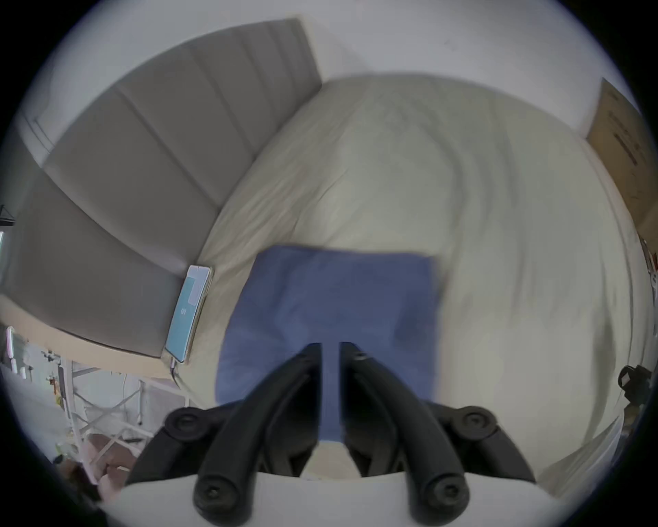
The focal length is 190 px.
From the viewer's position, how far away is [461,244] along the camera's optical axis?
8.24 inches

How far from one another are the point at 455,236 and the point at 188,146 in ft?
1.514

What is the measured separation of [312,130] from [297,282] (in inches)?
15.47

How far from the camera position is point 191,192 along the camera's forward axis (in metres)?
0.293

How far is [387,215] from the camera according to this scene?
0.827 feet

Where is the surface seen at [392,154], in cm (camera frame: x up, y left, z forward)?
(19.6, -11.3, 30.1)

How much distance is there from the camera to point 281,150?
396mm

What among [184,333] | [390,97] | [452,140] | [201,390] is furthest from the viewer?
[390,97]

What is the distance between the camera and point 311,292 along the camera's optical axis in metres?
0.224

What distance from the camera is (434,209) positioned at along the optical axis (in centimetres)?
23.8

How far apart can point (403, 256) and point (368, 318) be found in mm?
84

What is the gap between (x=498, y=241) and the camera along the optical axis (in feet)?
0.643

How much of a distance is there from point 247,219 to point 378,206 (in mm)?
222

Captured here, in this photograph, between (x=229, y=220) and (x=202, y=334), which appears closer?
(x=202, y=334)

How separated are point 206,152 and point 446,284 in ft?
1.516

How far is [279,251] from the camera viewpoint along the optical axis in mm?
262

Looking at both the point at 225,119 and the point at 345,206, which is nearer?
the point at 345,206

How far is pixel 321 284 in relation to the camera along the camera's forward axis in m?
0.226

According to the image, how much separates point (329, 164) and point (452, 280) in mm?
278

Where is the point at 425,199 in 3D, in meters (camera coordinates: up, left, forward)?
(0.092, -0.137, 0.248)

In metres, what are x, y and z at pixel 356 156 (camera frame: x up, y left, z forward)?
(0.198, -0.049, 0.319)

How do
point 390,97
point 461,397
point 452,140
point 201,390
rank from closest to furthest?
point 461,397, point 201,390, point 452,140, point 390,97
